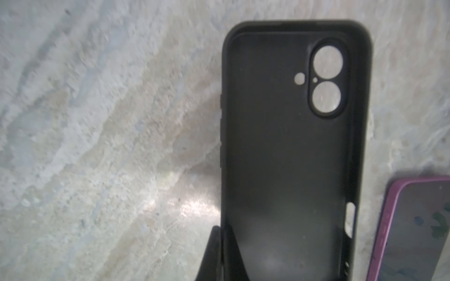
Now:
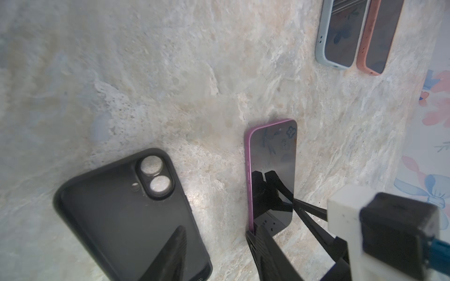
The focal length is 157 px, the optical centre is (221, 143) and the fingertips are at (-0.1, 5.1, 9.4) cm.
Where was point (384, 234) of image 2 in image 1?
out of view
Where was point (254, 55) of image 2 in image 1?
[423, 102]
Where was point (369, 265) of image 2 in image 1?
out of view
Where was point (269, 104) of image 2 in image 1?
[427, 155]
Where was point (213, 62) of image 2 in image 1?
[376, 108]
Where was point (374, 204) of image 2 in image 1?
out of view
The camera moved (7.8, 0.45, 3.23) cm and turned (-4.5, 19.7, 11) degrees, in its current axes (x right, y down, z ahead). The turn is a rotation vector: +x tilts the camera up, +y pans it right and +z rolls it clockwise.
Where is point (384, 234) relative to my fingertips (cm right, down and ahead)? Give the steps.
Match in image 1: out of view, so can't triangulate
Estimated depth ~ 8.6 cm
Right of the camera ~ 9.0 cm
Down from the camera ~ 4.6 cm
Offset = (right, down, depth) - fingertips = (9.0, 4.6, 8.6) - (-0.1, 5.1, 9.4) = (9.1, -0.5, -0.8) cm
Between the fingers? no
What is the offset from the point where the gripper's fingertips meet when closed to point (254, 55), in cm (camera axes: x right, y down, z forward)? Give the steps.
Match in image 1: (423, 102)
Lens distortion: small
Without the rotation = (423, 102) rotated by (4.5, -19.7, -11) degrees = (315, 77)
Shift in x = 315 - 254 = 61 px
Pixels from centre = 315 - 221 = 94 px
Depth = (focal length * move right - pixels from centre * move ahead) / shift = (157 * 7.8 - 94 * 3.23) / 61 = (1224.6 - 303.62) / 61 = 920.98 / 61 = 15.1 cm
Right of the camera ~ 3.2 cm
Down from the camera ~ -8.0 cm
Offset = (right, down, depth) - fingertips = (3.2, -8.0, 15.1) - (-0.1, 5.1, 9.4) = (3.3, -13.1, 5.7) cm
Between the fingers? no
